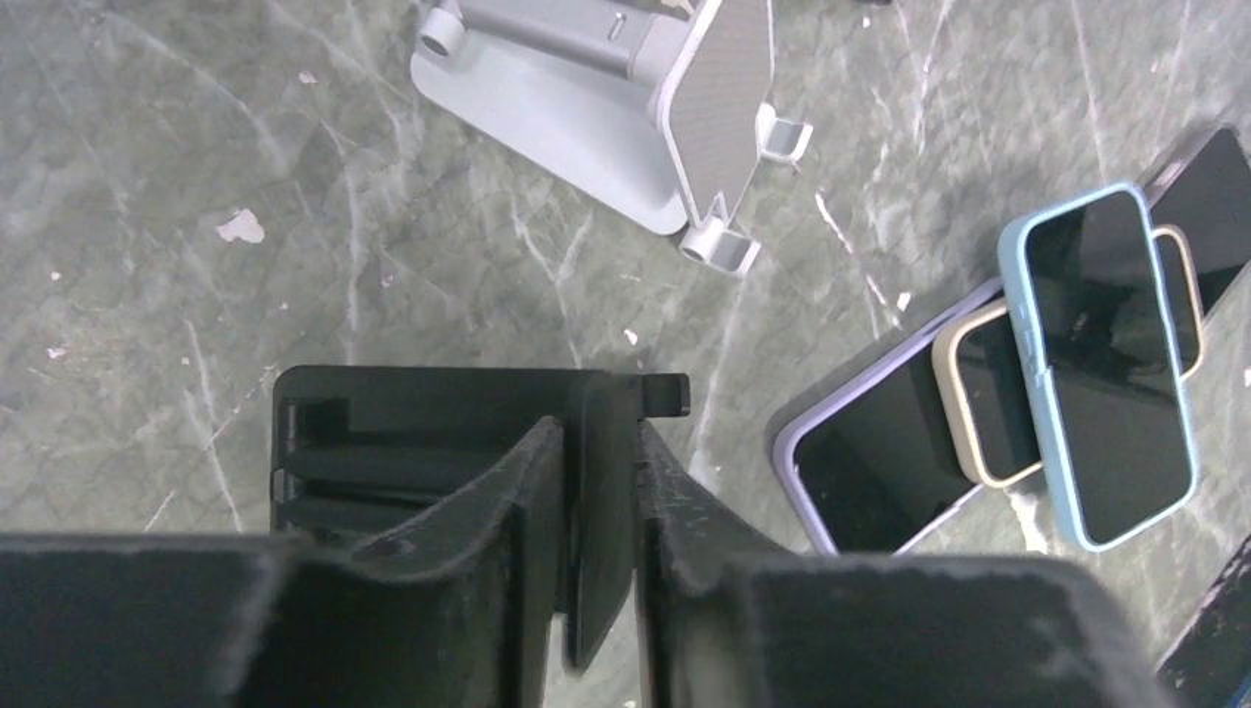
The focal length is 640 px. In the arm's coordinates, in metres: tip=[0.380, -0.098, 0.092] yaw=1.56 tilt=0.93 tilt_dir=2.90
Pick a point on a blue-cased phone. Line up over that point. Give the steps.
Blue-cased phone: at (1079, 261)
Going straight down, the gripper lands at: (597, 432)
Error right in the picture ≈ 0.218 m
Error up in the picture ≈ 0.060 m
Picture right, in the arm's axes = (cos(yaw), sin(yaw)) = (cos(1.56), sin(1.56)) = (0.011, 1.000)
Picture up, in the arm's axes = (-sin(yaw), cos(yaw)) = (-1.000, 0.011)
Move = error right × picture right + error up × picture up = 0.218 × (0.011, 1.000) + 0.060 × (-1.000, 0.011) = (-0.058, 0.219) m
New position = tip + move = (0.380, -0.098) + (-0.058, 0.219) = (0.322, 0.121) m
Length of the move = √((-0.058)² + 0.219²) = 0.227 m
Already lined up (within 0.02 m)? 0.227 ≥ 0.02, so no
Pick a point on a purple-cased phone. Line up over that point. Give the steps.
Purple-cased phone: at (866, 379)
Going straight down, the gripper lands at: (597, 432)
Error right in the picture ≈ 0.135 m
Error up in the picture ≈ 0.010 m
Picture right, in the arm's axes = (cos(yaw), sin(yaw)) = (cos(1.56), sin(1.56)) = (0.011, 1.000)
Picture up, in the arm's axes = (-sin(yaw), cos(yaw)) = (-1.000, 0.011)
Move = error right × picture right + error up × picture up = 0.135 × (0.011, 1.000) + 0.010 × (-1.000, 0.011) = (-0.009, 0.135) m
New position = tip + move = (0.380, -0.098) + (-0.009, 0.135) = (0.371, 0.037) m
Length of the move = √((-0.009)² + 0.135²) = 0.135 m
Already lined up (within 0.02 m)? 0.135 ≥ 0.02, so no
